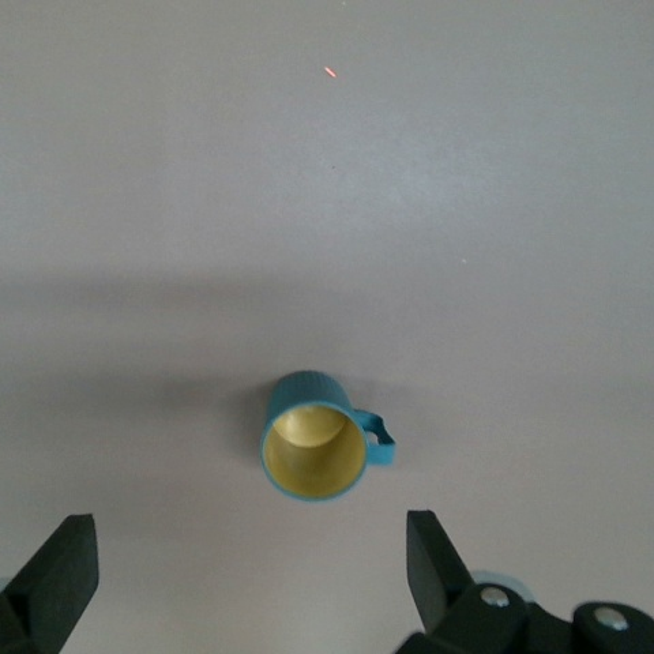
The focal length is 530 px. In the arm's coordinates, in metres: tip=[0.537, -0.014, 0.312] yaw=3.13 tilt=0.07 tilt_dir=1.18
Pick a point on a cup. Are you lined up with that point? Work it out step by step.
Cup: pixel (318, 450)
Going straight down, the gripper lands at: (280, 333)
Gap right in the picture ≈ 0.034 m
Gap up in the picture ≈ -0.107 m
Picture right, in the arm's axes = (cos(yaw), sin(yaw)) = (cos(3.13), sin(3.13)) = (-1.000, 0.012)
Picture up, in the arm's axes = (-sin(yaw), cos(yaw)) = (-0.012, -1.000)
Move = gap right · picture right + gap up · picture up = 0.034 · (-1.000, 0.012) + (-0.107) · (-0.012, -1.000) = (-0.033, 0.107) m
Goal = tip + move = (0.537, -0.014) + (-0.033, 0.107) = (0.504, 0.093) m
Length of the move = √((-0.033)² + 0.107²) = 0.112 m
Lined up (within 0.02 m)? 0.112 ≥ 0.02, so no
